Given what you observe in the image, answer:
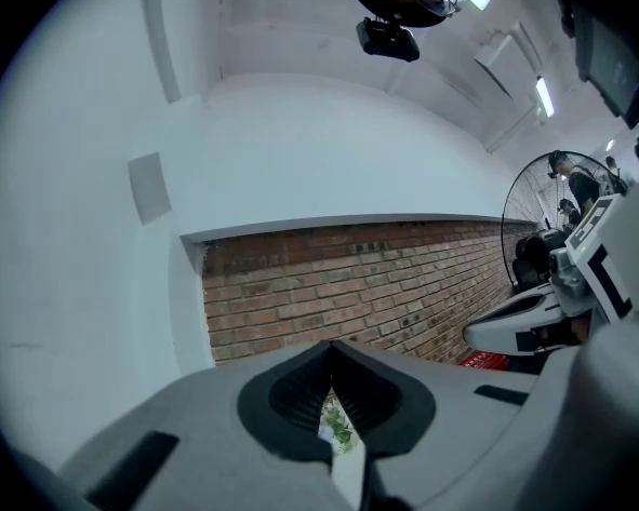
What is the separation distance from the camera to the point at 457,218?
3.062 ft

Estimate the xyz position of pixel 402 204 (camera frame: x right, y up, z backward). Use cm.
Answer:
(41.9, 26.2, -75.1)

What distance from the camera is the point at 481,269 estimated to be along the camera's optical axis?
94.8 cm

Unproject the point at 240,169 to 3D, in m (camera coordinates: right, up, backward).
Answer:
(-0.342, 0.374, -0.629)

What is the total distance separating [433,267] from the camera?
33.55 inches

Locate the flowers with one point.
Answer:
(337, 427)

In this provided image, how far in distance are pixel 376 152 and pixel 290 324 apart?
101.5cm

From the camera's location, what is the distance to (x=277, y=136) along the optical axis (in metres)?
0.72

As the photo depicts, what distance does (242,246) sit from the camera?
2.304 feet

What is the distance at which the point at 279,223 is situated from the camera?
62.5 cm

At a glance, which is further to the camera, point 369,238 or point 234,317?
point 369,238

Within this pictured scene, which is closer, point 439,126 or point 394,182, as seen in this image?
point 394,182

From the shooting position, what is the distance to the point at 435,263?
86.6 cm

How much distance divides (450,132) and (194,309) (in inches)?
112.26

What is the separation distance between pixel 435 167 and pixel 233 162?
50.31 inches

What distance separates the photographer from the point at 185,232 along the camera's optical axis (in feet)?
1.72

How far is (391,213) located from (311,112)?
827mm

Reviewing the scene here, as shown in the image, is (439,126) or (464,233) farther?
(439,126)
